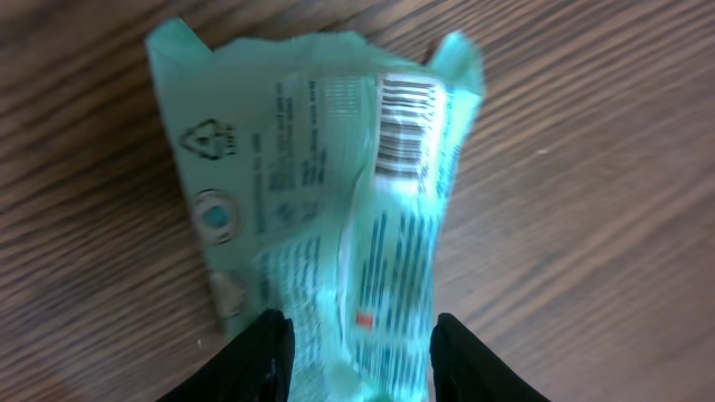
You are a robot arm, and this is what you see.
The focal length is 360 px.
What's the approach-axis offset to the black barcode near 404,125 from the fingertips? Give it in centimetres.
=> roughly 1.3cm
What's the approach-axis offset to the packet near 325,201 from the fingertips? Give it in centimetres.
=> roughly 1.1cm
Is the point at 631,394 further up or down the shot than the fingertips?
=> down
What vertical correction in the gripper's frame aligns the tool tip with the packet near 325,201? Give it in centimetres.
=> 3.2cm up
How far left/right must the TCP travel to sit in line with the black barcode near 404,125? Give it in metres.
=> 0.012m to the right
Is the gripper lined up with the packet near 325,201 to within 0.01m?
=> nope
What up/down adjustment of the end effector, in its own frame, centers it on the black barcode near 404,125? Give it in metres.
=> 0.051m up
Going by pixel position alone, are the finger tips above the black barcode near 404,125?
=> nope
